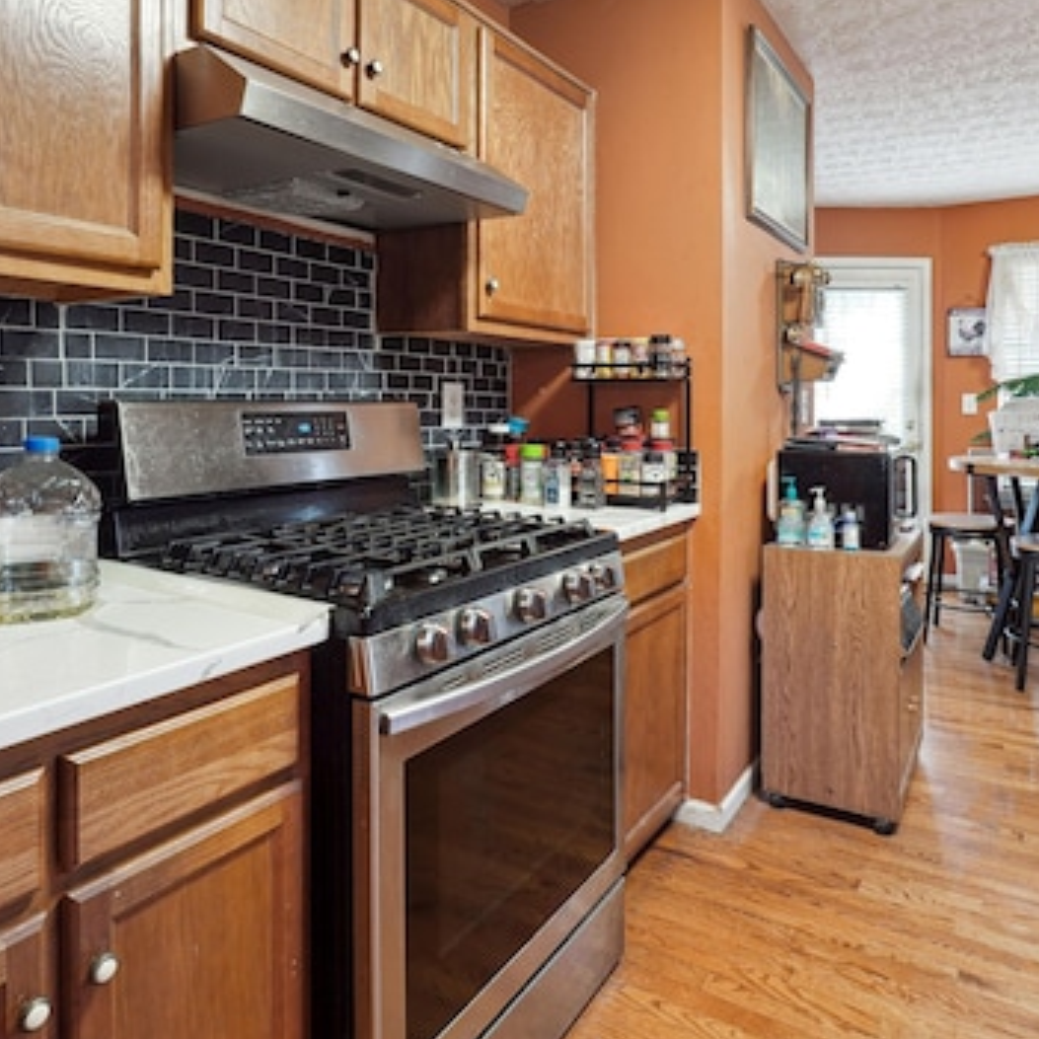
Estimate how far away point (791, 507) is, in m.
2.541
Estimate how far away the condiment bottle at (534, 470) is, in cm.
233.0
